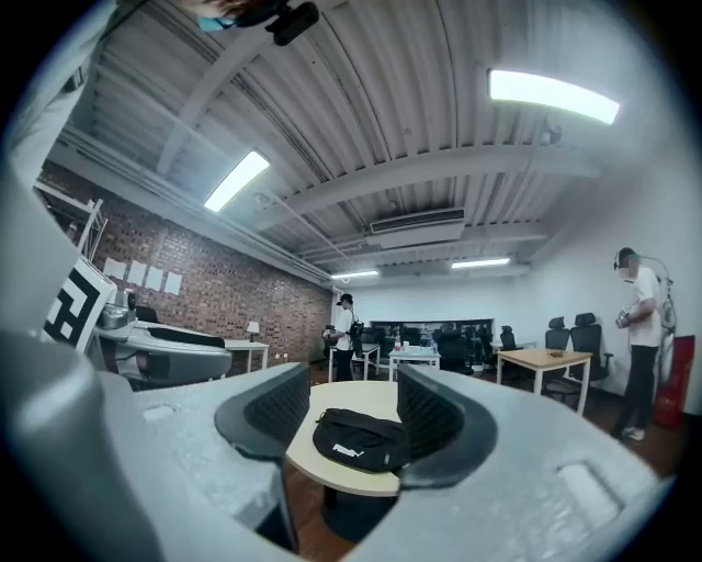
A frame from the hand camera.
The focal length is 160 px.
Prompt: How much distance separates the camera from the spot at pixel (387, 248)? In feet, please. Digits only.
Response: 10.4

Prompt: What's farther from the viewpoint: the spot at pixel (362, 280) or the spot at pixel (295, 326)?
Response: spot at pixel (362, 280)

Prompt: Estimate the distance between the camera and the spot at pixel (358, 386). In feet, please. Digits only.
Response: 3.5

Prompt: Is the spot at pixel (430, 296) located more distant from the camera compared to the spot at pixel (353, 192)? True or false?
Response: true

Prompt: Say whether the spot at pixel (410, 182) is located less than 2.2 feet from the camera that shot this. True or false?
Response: false

